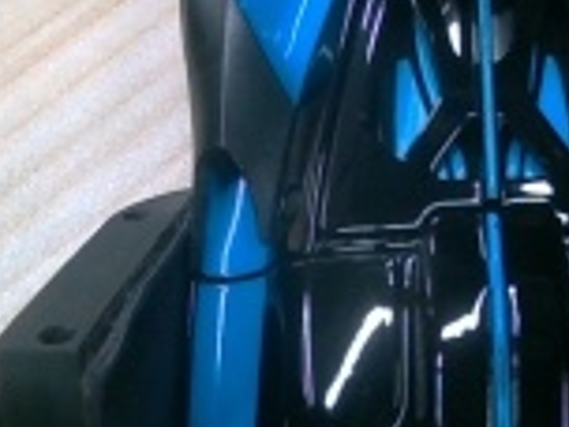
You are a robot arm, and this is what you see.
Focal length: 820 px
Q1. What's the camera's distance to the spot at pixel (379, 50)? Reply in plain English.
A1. I'd say 8.2 cm.

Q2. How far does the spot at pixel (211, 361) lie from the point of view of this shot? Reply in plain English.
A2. About 7.8 cm from the camera.

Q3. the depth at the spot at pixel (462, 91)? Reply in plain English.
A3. 7.9 cm or so.

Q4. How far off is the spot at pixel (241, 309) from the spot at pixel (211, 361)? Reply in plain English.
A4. Roughly 0.6 cm in a straight line.

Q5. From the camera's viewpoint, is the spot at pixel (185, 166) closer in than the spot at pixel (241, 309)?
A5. No

